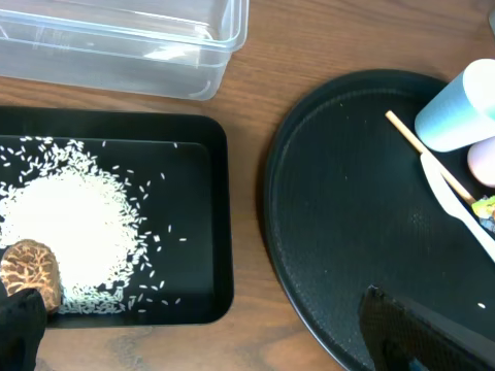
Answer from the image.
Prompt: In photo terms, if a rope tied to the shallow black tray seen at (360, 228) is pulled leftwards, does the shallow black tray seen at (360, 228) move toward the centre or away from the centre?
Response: toward the centre

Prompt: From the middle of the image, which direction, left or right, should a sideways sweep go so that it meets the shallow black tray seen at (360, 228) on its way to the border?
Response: right

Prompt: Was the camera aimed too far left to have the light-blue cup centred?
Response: yes

